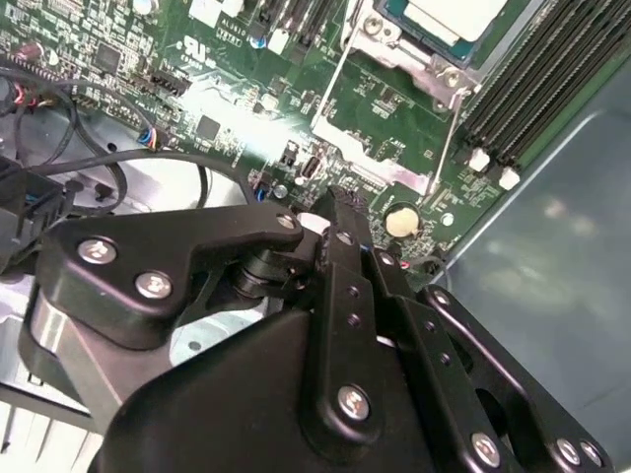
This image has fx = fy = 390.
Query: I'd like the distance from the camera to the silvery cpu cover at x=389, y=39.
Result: Approximately 18.0 centimetres
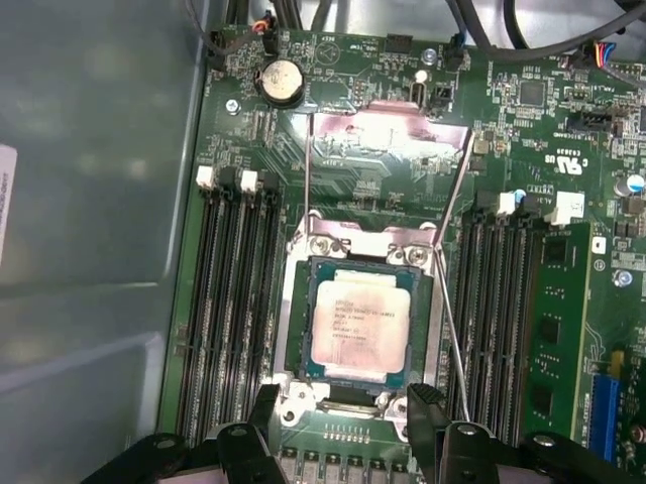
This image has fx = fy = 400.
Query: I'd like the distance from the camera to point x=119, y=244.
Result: Approximately 14.7 centimetres
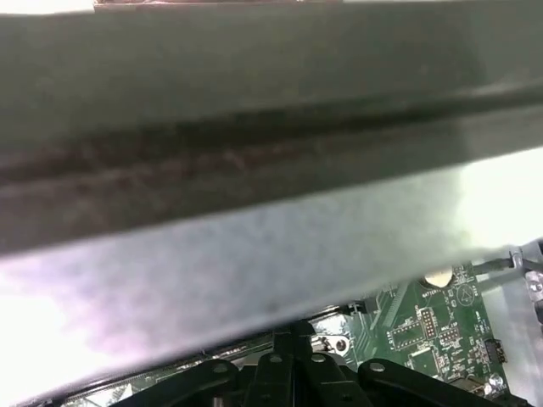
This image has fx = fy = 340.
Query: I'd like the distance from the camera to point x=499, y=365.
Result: Approximately 19.4 centimetres
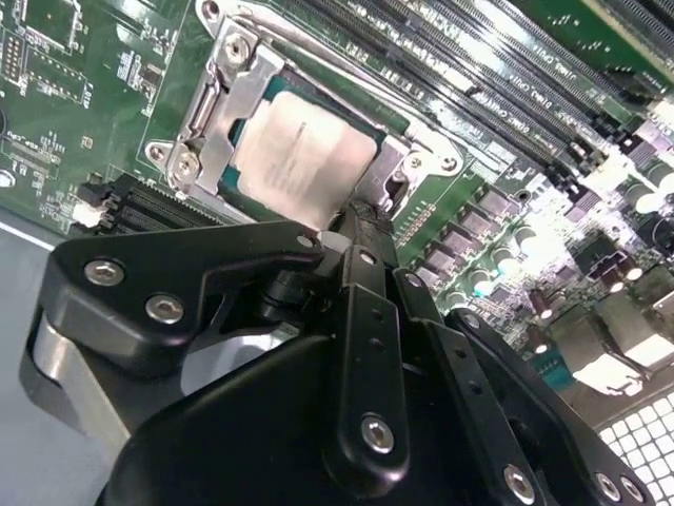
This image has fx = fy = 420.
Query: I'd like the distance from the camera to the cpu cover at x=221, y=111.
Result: Approximately 14.0 centimetres
